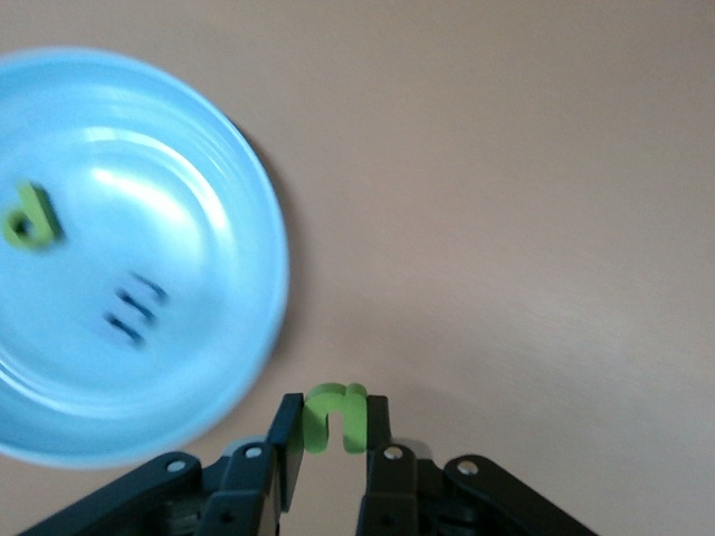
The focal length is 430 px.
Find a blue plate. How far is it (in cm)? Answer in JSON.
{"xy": [142, 317], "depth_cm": 22.6}
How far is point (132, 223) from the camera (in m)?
0.226
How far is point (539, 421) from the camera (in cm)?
24.6
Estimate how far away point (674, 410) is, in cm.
24.9
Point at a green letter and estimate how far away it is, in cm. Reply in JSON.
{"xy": [329, 396], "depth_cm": 14.6}
